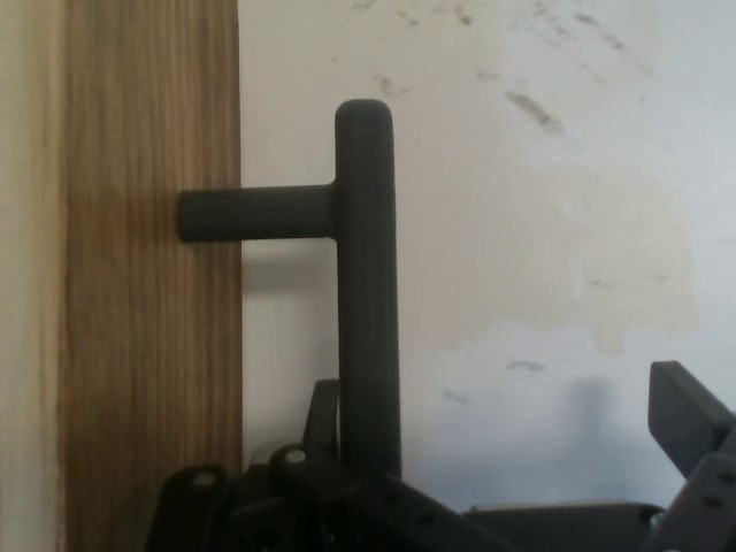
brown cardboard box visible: no
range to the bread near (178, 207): no bread in view
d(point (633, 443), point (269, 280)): 5.2 in
